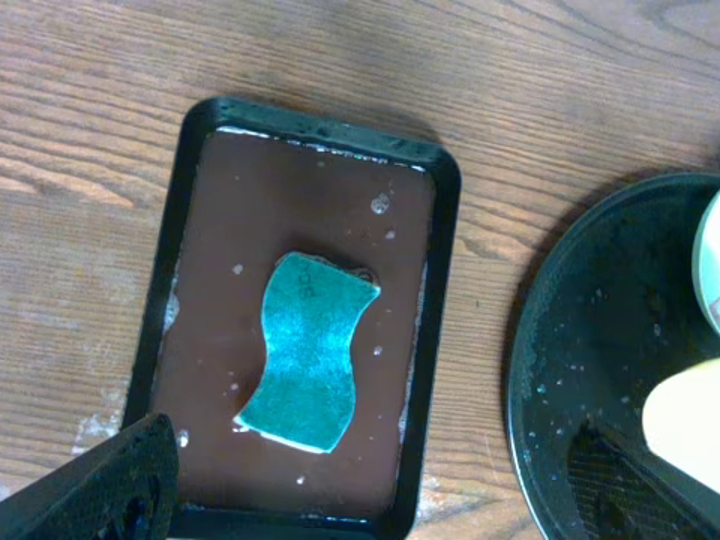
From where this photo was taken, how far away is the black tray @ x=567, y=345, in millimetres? 377 mm
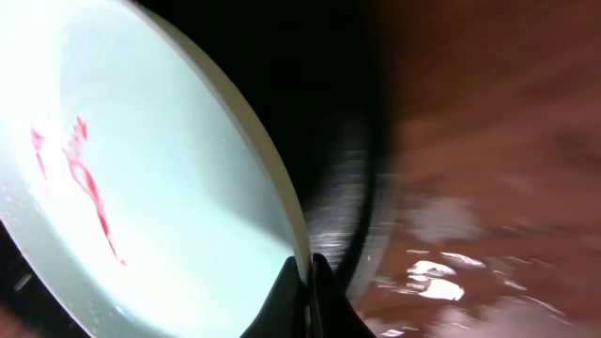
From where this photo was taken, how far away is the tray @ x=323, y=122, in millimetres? 158 mm
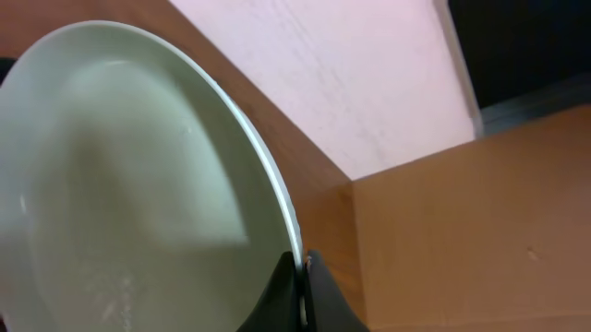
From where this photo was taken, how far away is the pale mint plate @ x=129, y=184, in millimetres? 129 mm
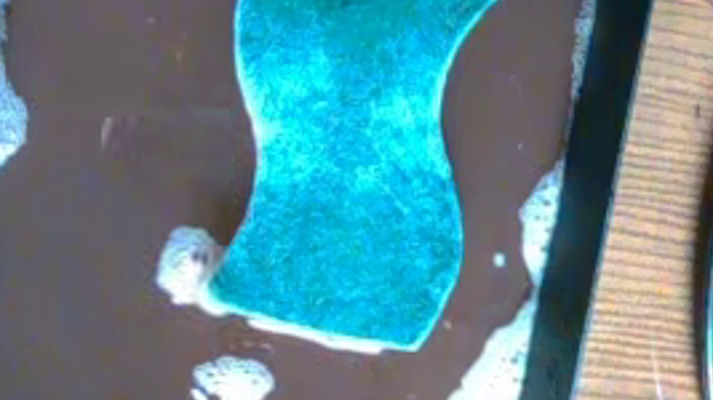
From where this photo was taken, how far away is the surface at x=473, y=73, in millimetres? 276 mm
